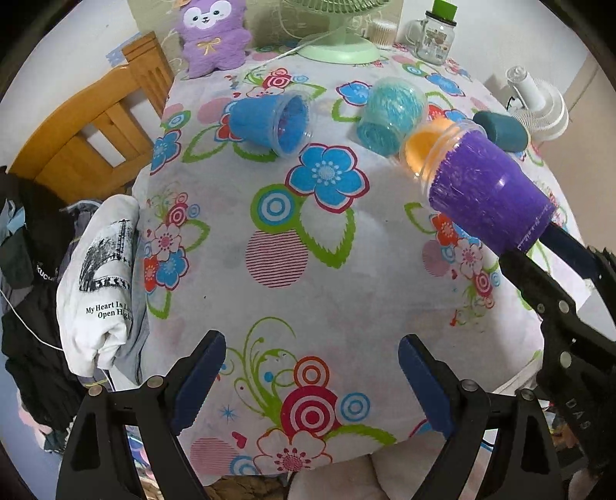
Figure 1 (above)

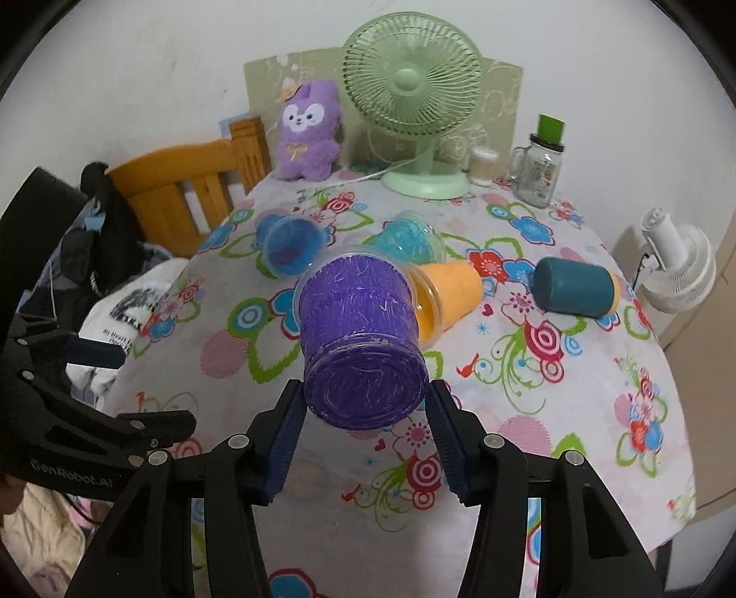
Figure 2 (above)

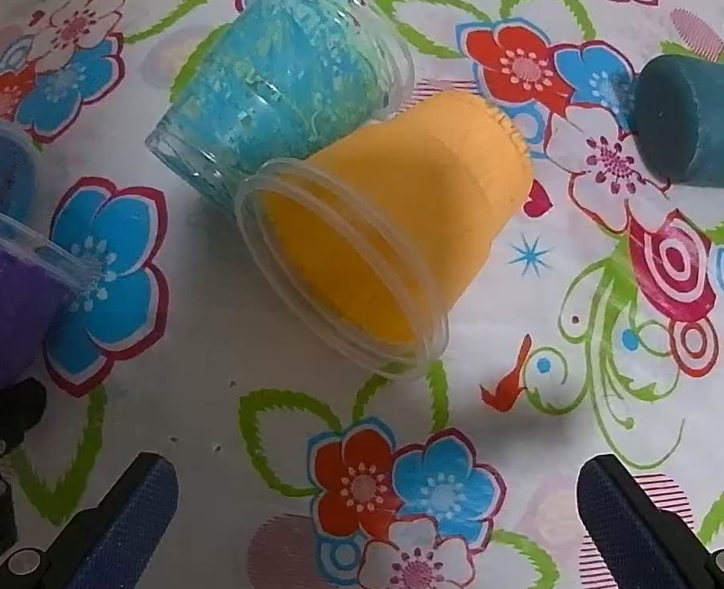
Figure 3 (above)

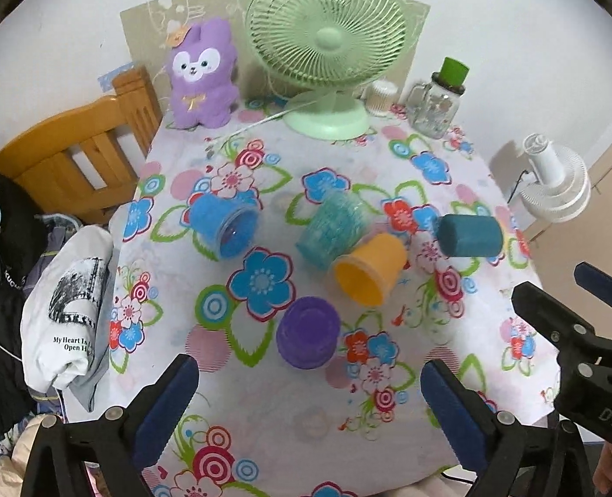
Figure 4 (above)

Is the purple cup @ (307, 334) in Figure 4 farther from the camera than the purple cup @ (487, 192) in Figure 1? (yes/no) Yes
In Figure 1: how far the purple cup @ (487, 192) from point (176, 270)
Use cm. Around 26.0 centimeters
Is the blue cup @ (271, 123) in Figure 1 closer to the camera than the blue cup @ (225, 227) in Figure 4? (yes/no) Yes
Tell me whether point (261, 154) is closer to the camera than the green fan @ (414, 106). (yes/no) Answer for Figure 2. No
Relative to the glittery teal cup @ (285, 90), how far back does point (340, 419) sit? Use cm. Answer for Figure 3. Around 2.5 centimeters
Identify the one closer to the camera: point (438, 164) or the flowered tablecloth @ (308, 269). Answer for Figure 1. Point (438, 164)
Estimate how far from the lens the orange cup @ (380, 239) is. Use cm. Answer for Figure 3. Around 10.9 centimeters
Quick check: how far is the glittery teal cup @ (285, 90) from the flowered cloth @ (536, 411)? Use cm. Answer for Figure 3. Around 14.1 centimeters
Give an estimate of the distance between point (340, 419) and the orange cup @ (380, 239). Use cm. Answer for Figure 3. Around 8.1 centimeters
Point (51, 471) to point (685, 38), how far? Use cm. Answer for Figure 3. Around 42.7 centimeters
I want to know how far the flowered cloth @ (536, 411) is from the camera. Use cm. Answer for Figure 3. Around 16.7 centimeters
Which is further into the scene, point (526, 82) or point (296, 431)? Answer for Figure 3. Point (526, 82)
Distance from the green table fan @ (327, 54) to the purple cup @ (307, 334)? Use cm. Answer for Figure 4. Around 33.5 centimeters
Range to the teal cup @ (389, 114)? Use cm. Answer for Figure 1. Around 19.5 centimeters
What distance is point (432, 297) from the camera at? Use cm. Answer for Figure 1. Around 20.1 centimeters
